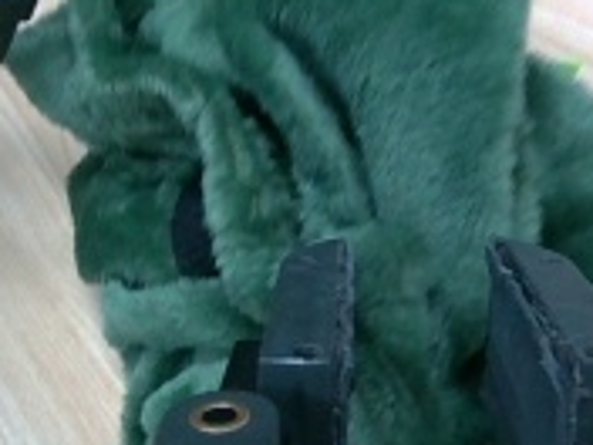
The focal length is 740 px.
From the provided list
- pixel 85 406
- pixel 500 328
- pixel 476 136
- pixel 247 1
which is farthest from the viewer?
pixel 85 406

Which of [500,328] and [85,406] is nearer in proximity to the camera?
[500,328]

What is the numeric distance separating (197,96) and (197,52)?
15 mm

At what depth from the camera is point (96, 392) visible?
19.1 cm

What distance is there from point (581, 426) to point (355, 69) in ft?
0.235

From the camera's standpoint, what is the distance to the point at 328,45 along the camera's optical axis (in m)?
0.126

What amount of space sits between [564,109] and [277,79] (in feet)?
0.184

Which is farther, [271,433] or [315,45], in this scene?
[315,45]

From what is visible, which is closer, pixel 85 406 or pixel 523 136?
pixel 523 136

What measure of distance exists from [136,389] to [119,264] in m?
0.027

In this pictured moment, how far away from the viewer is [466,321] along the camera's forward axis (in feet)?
0.357

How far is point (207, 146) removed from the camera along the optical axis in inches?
5.24

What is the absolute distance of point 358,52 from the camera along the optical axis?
122 mm

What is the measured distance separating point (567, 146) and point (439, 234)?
39mm

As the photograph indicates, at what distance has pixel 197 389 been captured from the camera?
0.143 meters

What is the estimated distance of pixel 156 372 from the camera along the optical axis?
0.510 ft

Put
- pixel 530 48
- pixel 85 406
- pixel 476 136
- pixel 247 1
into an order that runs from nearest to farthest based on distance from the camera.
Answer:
pixel 476 136
pixel 247 1
pixel 85 406
pixel 530 48

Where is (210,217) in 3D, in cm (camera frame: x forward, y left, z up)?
(13.0, 1.5, 0.1)

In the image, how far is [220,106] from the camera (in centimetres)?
13.7

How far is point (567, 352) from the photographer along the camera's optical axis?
7.2 centimetres

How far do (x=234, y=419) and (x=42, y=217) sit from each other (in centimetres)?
17.8

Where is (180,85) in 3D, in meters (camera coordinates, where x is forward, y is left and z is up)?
(0.145, 0.022, 0.026)

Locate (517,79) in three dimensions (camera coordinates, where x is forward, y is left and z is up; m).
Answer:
(0.117, -0.036, 0.023)
